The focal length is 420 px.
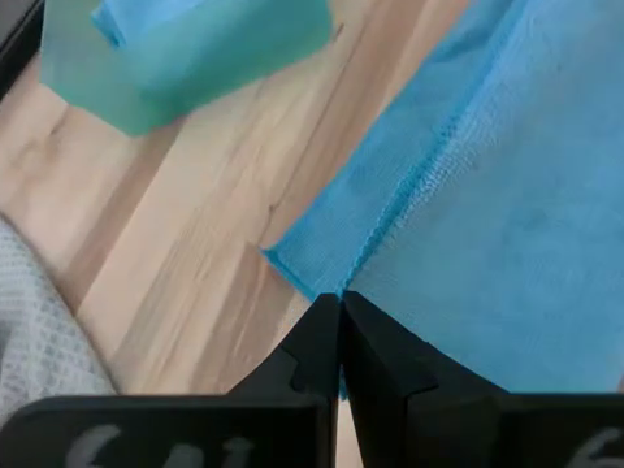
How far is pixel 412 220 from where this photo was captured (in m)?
0.207

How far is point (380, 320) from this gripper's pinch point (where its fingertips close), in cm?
2.4

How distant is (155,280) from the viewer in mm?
249

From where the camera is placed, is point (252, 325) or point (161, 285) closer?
point (252, 325)

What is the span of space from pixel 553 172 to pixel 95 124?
315mm

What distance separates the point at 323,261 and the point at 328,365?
152 mm

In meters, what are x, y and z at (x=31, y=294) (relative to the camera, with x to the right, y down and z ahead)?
(-0.179, 0.039, 0.260)

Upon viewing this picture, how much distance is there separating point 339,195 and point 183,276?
102 millimetres

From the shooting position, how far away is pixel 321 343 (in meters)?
0.075

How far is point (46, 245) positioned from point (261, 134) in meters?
0.174

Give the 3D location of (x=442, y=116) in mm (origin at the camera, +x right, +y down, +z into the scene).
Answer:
(69, -62, 225)

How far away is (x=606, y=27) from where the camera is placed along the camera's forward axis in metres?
0.211

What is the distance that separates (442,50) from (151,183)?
7.93 inches

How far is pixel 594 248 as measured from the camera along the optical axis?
0.180m

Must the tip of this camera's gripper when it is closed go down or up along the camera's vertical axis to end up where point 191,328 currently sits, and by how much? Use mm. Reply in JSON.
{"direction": "down", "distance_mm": 32}

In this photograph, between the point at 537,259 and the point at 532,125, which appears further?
the point at 532,125

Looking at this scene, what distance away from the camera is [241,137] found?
27.2 centimetres

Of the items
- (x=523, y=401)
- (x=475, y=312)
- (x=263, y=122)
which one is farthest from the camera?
(x=263, y=122)

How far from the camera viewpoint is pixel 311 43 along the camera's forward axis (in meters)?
0.279

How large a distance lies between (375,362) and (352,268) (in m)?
0.135

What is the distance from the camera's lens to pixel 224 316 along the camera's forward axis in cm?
22.6

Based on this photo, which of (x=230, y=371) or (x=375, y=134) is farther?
(x=375, y=134)

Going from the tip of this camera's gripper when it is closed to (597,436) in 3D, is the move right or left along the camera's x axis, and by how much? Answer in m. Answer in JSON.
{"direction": "right", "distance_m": 0.018}

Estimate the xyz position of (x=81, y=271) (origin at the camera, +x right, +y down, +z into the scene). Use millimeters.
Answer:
(-152, 24, 270)

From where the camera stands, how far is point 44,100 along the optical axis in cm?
36.0

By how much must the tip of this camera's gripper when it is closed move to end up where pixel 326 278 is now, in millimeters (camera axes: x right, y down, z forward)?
(1, 3, 105)

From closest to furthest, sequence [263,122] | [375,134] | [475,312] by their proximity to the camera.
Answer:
1. [475,312]
2. [375,134]
3. [263,122]
